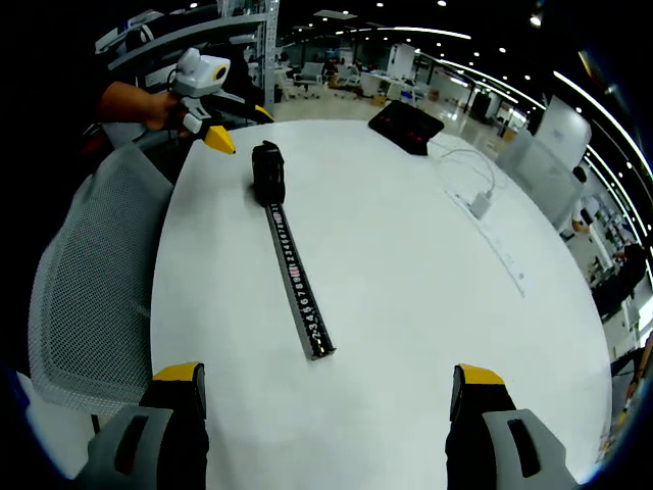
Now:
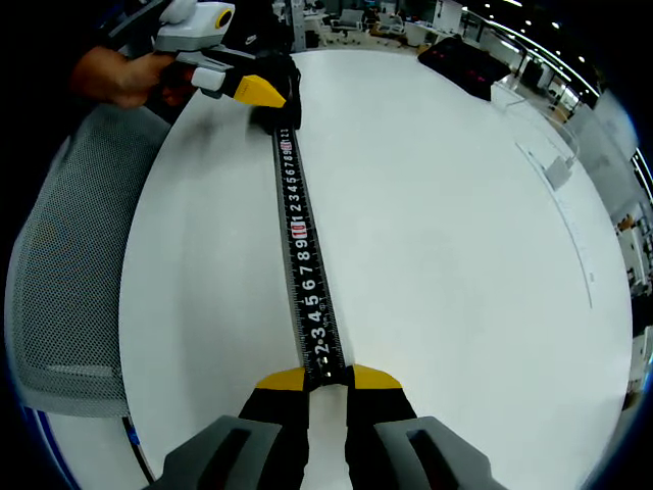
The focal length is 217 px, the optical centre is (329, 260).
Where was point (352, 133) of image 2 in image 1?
[317, 202]
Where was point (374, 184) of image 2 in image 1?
[333, 237]
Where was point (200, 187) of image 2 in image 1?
[214, 239]
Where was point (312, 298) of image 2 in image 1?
[304, 302]
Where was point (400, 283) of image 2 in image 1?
[353, 294]
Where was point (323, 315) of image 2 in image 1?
[312, 310]
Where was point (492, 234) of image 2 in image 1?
[415, 260]
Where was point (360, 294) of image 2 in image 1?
[330, 302]
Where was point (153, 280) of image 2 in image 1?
[183, 303]
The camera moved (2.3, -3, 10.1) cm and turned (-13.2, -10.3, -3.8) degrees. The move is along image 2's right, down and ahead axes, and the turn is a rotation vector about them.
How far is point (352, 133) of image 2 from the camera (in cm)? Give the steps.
Same point in image 1: (317, 202)
Lens distortion: too large to triangulate
Depth by eye ≈ 20.2 cm
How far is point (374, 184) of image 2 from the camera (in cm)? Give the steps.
Same point in image 1: (333, 237)
Lens distortion: small
With the camera's turn undone = (333, 237) rotated by (13.2, 10.3, 3.8) degrees = (377, 185)
Parallax in x = 377 − 374 = 3 px, too small to triangulate
Depth by eye ≈ 17.6 cm
